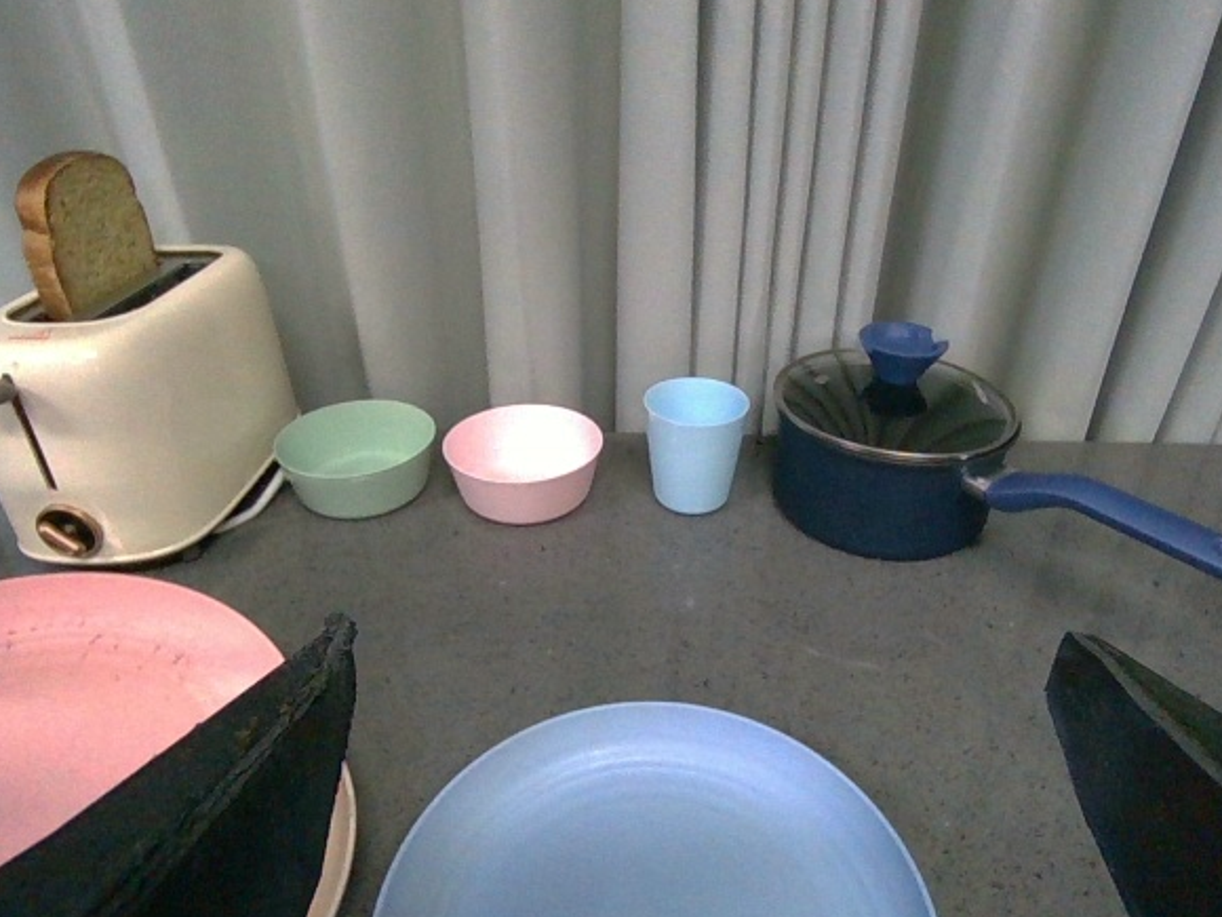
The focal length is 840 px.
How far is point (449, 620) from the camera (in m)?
0.514
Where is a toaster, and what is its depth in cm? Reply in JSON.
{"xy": [125, 424], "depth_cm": 49.7}
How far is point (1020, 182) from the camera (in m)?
0.612
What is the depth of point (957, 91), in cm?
60.1
